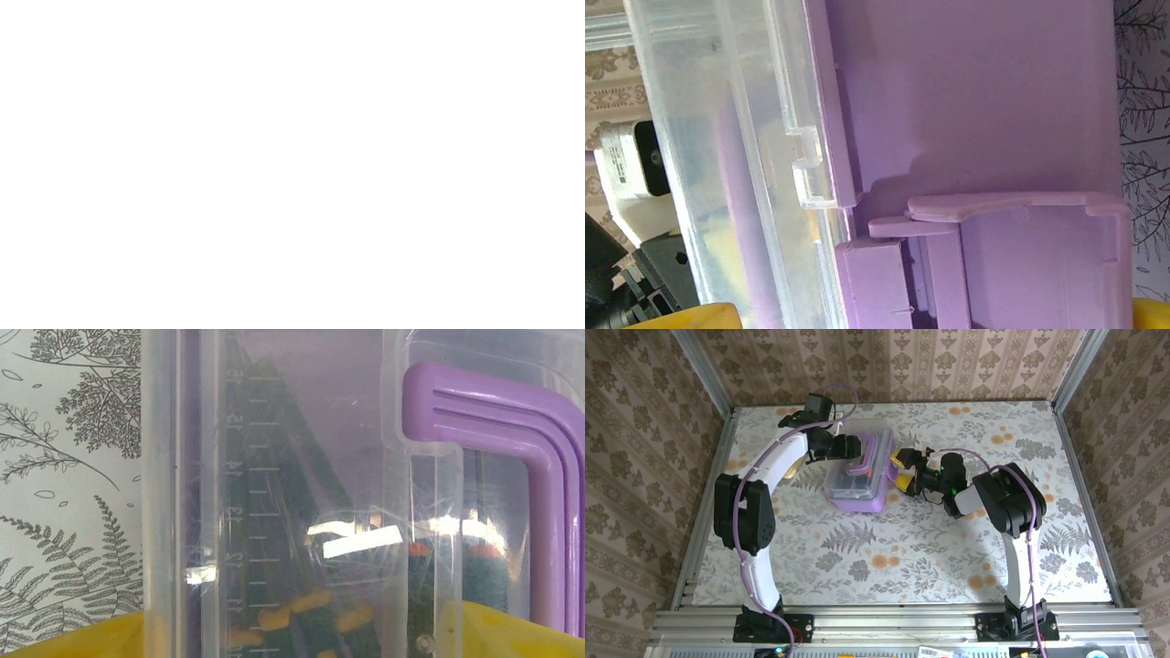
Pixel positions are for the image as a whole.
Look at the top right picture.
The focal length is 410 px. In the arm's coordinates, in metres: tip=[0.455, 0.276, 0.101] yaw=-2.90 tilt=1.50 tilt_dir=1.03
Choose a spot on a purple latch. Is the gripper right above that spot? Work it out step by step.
Purple latch: pixel (1004, 280)
Going straight down, the gripper lands at: (928, 320)
Error right in the image ≈ -0.006 m (measured parallel to the ground, though from here the point appears right of the landing spot)
Error up in the image ≈ 0.012 m
Image right, in the arm's axes = (cos(yaw), sin(yaw)) = (cos(-2.90), sin(-2.90)) = (-0.971, -0.239)
Image up, in the arm's axes = (-sin(yaw), cos(yaw)) = (0.239, -0.971)
Move = error right × image right + error up × image up = -0.006 × (-0.971, -0.239) + 0.012 × (0.239, -0.971) = (0.009, -0.010) m
New position = tip + move = (0.455, 0.276) + (0.009, -0.010) = (0.464, 0.266) m
Length of the move = √(0.009² + (-0.010)²) = 0.013 m
Lined up (within 0.02 m)? 0.013 < 0.02, so yes
